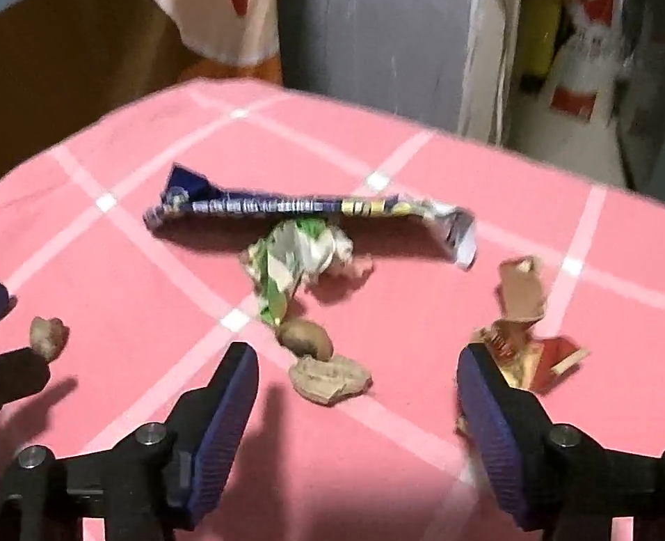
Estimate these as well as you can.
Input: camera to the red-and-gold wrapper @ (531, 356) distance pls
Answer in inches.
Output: 5.3 in.
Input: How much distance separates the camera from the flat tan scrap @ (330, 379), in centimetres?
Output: 14.0 cm.
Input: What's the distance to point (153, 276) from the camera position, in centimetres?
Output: 18.0 cm.
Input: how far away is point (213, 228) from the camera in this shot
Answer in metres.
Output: 0.198 m.
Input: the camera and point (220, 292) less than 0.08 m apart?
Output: Nope.
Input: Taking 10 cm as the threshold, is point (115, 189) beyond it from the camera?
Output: Yep.
